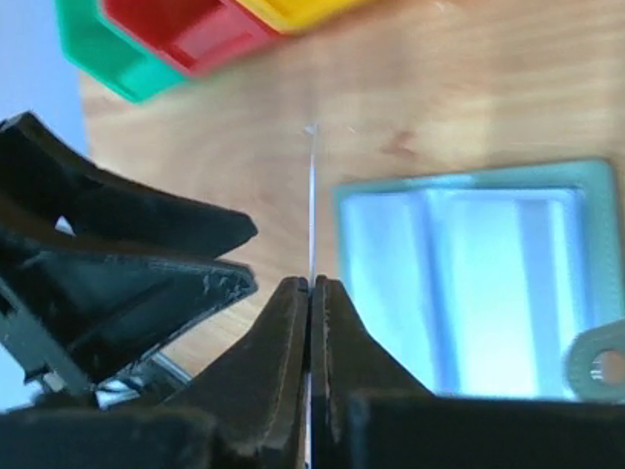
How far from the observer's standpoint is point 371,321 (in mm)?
319

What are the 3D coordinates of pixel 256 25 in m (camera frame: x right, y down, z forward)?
(-0.027, -0.101, 0.313)

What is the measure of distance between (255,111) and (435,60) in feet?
0.544

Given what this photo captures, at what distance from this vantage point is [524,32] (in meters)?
0.225

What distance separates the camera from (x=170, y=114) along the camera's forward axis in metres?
0.535

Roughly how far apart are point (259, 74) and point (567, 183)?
0.224m

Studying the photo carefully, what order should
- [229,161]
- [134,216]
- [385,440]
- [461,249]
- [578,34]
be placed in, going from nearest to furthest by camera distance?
[385,440] → [578,34] → [461,249] → [134,216] → [229,161]

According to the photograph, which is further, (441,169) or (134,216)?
(134,216)

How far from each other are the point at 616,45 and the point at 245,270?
16.5 centimetres

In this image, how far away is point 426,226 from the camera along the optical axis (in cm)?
27.5

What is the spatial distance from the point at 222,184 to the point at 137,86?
0.097 m

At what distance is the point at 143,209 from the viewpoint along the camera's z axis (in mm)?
301

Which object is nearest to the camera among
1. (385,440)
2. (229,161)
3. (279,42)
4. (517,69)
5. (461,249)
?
(385,440)

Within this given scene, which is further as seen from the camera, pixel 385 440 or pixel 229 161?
pixel 229 161

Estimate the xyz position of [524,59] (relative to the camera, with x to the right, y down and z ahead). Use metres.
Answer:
(0.074, -0.061, 0.227)

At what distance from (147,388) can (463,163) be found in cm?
44.5

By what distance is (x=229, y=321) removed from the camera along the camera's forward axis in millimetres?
498

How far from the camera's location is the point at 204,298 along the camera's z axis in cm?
28.1

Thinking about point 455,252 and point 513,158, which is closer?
point 513,158

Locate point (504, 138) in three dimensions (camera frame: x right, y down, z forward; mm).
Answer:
(71, -35, 241)

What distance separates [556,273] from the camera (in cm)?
22.2

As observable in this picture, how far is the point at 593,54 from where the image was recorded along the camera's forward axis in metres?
0.204

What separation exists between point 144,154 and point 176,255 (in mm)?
359
